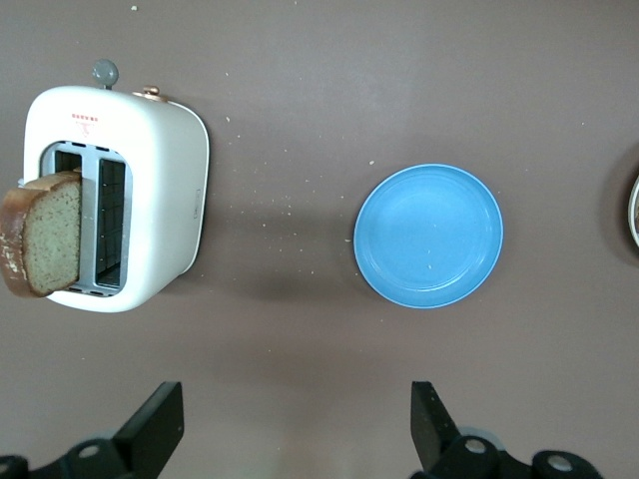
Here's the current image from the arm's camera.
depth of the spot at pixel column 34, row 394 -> Approx. 24.0 in
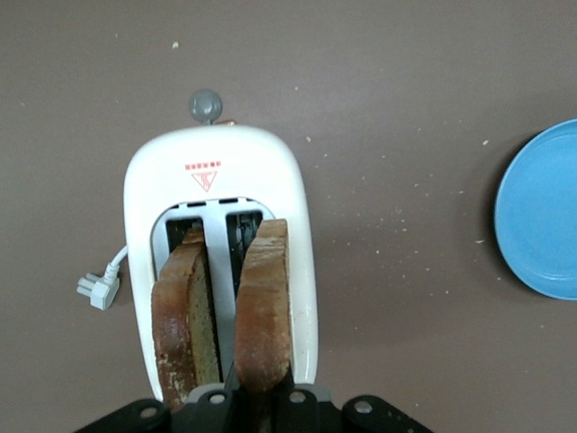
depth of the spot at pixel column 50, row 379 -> Approx. 17.2 in
